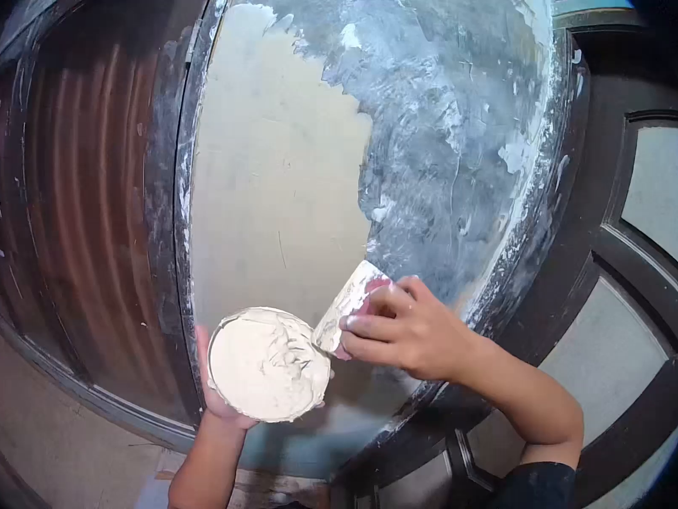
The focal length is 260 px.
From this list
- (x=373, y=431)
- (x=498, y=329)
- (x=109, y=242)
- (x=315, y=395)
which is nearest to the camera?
(x=315, y=395)

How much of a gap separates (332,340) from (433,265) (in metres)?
0.257

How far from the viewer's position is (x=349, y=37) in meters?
0.279

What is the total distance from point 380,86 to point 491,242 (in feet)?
1.125

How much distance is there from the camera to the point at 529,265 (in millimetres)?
411

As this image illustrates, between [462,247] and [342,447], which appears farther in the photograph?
[342,447]

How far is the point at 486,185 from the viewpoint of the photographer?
0.391 m

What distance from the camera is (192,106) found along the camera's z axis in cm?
30.8

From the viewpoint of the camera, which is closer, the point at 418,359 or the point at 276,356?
the point at 418,359

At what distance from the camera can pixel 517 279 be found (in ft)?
1.393

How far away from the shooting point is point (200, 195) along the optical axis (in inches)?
14.86

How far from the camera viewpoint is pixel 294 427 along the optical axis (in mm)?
687

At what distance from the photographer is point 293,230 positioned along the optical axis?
1.357 ft

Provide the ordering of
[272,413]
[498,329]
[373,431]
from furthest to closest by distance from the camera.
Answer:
[373,431], [498,329], [272,413]

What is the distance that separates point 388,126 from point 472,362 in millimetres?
324

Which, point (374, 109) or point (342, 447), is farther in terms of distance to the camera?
point (342, 447)

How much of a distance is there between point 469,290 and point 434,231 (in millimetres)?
170

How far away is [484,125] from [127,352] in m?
1.441

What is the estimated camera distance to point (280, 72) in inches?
11.86

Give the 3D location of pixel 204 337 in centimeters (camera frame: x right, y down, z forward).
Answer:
(-15.5, 9.7, 26.2)

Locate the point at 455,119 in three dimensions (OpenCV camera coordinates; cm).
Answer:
(18.7, -21.2, 34.1)

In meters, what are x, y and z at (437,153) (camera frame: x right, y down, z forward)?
(0.157, -0.158, 0.368)

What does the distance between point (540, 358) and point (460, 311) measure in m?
0.216
